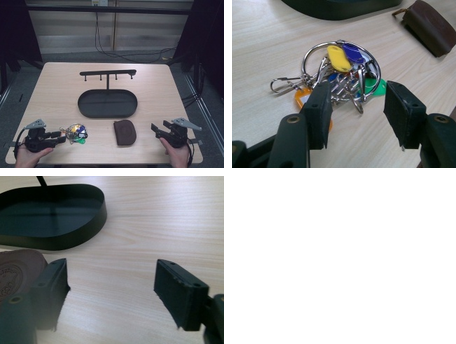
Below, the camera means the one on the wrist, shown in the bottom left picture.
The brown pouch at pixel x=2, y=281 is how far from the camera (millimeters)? 169 mm
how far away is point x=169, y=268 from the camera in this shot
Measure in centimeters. 8.8 cm
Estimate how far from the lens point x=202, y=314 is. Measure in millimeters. 72 mm
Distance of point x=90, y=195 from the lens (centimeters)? 30.6 cm
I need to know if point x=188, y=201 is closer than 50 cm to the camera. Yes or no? Yes
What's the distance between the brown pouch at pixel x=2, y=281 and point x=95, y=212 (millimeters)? 186 mm
